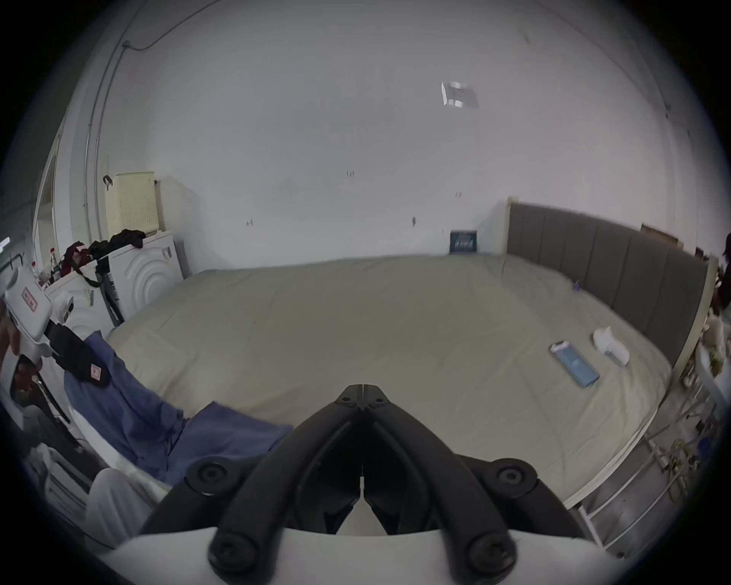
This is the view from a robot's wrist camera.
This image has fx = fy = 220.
Distance of point (321, 252) from camera < 200 centimetres? True or false?
True
Tell which is farther away: point (481, 400) or point (522, 454). Answer in a sentence.
That's point (481, 400).
Depth order question: does point (374, 175) come after point (308, 248) going away from the camera? True or false?
False
Does point (208, 208) lie beyond 50 centimetres of the camera? True or false?
True
Checking: how far is point (280, 210) from my camera right now, in cm? Answer in a sentence.
It's about 112.9 centimetres away.
